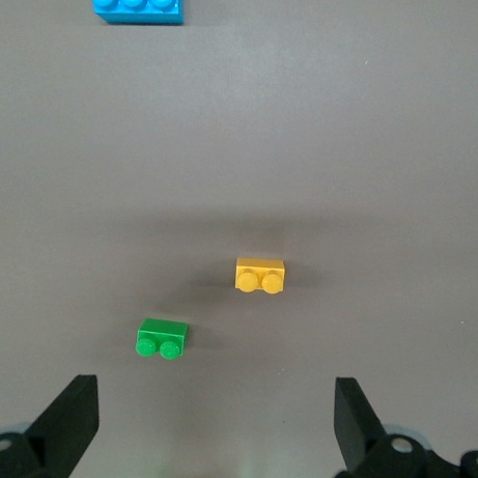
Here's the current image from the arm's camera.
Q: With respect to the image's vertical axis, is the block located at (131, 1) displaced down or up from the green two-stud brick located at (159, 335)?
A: up
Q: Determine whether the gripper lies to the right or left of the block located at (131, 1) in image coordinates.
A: right
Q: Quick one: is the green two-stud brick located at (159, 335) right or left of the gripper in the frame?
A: left
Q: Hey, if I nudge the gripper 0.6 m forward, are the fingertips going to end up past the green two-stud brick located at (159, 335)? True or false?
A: true
